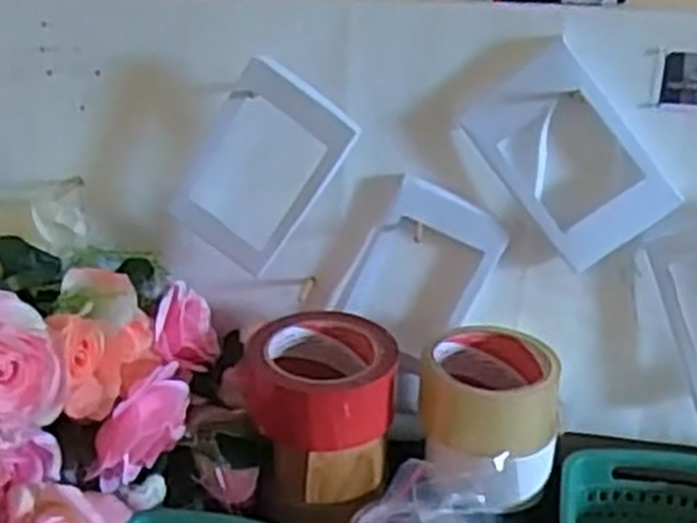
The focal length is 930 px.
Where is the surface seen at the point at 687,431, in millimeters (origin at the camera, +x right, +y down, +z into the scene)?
(260, 130, 723)

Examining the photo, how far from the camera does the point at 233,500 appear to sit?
2.175ft

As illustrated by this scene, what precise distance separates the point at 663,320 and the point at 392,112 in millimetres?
247

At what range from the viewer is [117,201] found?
0.726m

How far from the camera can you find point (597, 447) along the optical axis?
681 millimetres

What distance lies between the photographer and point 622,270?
2.232 feet

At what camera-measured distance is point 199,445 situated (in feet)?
2.164

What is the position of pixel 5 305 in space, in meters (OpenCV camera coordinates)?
(-0.198, 0.025, 0.527)

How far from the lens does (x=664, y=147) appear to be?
0.642m

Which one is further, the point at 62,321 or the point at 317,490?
the point at 317,490

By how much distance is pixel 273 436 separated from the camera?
0.648 meters

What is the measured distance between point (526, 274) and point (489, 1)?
19.8 cm

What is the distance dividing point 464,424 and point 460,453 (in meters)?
0.020

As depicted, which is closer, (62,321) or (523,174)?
(62,321)

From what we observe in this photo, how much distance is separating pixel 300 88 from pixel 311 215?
0.105 meters

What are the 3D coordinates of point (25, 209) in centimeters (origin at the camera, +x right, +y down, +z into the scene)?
(-23.3, -3.8, 65.7)

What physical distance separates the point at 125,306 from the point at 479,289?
26.0 cm

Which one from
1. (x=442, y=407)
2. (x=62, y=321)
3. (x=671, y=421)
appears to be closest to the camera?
(x=62, y=321)

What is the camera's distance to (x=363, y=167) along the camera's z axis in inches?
26.90

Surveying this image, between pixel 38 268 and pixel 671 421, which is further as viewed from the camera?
pixel 671 421

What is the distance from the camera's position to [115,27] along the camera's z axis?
665 mm

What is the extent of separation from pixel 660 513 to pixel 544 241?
0.717ft

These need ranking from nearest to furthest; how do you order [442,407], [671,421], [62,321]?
[62,321] → [442,407] → [671,421]
